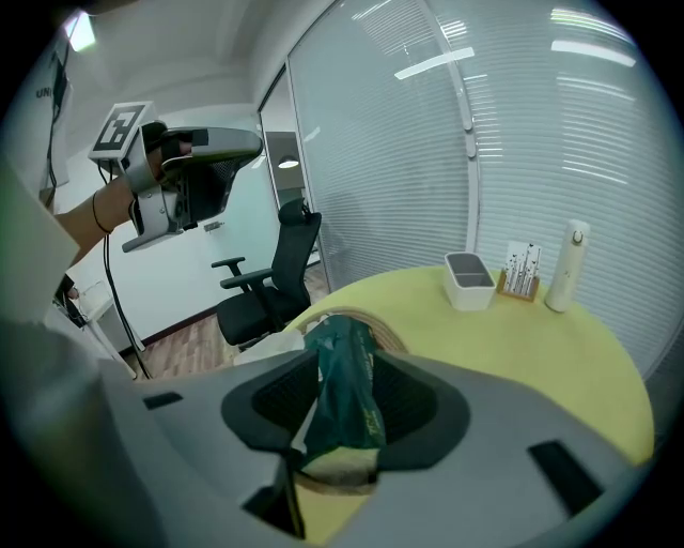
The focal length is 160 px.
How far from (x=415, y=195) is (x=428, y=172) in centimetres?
10.7

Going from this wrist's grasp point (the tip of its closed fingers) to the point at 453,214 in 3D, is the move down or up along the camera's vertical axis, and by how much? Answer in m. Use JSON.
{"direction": "up", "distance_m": 0.272}

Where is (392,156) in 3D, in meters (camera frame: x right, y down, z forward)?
(0.211, -0.505, 0.602)

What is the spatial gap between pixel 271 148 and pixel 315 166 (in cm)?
151.9

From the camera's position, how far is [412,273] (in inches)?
19.56

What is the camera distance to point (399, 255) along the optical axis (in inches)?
31.16

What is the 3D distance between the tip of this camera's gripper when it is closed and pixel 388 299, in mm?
315

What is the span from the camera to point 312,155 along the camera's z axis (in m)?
0.929

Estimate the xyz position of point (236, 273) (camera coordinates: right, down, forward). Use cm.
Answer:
(-72.7, 1.2, 96.2)

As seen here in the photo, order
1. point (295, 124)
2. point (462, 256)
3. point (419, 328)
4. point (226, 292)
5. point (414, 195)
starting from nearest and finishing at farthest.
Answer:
point (419, 328) → point (462, 256) → point (414, 195) → point (295, 124) → point (226, 292)

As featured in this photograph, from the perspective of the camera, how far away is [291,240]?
1.024 metres

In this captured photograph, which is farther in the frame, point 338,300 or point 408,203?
point 408,203

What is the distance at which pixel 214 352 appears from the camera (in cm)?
111.2

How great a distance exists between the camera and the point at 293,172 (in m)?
2.295

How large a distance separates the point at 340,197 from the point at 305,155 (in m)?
0.457

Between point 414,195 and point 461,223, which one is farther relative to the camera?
point 414,195

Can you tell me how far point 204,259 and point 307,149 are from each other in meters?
1.494

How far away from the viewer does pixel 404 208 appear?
0.671 meters

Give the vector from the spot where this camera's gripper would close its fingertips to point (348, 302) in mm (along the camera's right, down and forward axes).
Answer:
(18, 26, 302)

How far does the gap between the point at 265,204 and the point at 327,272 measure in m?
1.127

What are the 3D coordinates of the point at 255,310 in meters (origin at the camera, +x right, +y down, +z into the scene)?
(-0.513, 0.227, 0.846)

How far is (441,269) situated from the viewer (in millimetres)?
486

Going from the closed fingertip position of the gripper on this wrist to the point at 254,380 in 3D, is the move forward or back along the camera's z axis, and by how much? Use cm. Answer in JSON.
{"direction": "back", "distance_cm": 4.6}

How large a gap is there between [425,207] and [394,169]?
218 millimetres

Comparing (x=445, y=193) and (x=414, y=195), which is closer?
(x=445, y=193)

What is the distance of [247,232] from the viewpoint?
1605 mm

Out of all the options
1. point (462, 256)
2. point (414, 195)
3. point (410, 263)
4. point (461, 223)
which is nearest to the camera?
point (462, 256)
